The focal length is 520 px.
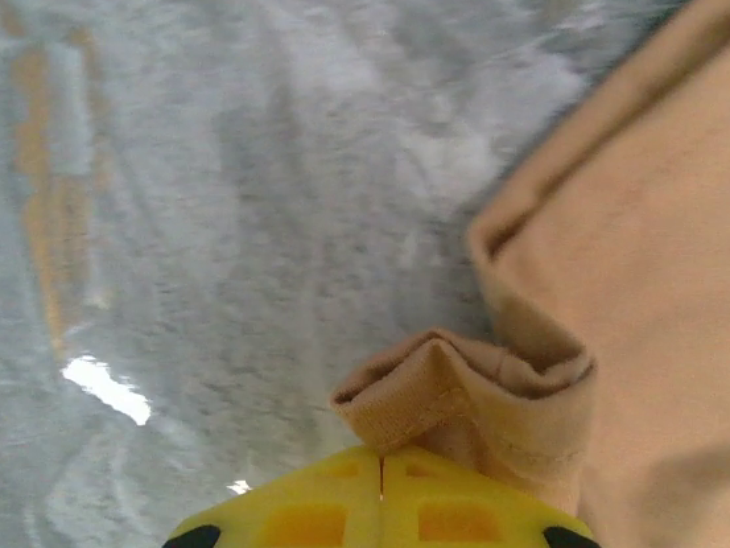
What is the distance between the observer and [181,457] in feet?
0.309

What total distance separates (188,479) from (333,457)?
0.103 feet

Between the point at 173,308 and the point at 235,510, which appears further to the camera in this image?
the point at 173,308

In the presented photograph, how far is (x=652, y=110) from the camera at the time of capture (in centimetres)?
8.8

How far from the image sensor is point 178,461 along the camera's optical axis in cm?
9.4

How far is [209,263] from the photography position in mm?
87

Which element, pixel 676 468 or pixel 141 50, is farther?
pixel 676 468

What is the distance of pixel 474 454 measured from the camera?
0.091 meters

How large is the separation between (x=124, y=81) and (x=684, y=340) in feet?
0.359

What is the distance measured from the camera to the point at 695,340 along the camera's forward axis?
9.9 centimetres

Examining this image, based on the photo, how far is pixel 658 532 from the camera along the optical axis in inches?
4.22

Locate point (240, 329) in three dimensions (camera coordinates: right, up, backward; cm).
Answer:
(-2.2, -1.0, -9.0)

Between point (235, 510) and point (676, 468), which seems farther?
point (676, 468)

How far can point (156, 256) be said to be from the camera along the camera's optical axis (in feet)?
0.283

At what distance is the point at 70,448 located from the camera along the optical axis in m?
0.092

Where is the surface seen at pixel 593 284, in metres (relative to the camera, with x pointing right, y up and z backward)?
(0.042, -0.002, -0.094)

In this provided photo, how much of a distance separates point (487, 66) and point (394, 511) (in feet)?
0.229

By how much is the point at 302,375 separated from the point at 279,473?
20 mm

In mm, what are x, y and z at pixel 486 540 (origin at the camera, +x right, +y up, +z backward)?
(16, -35, -67)

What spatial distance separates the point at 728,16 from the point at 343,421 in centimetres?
9.8

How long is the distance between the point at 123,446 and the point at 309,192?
0.056 m
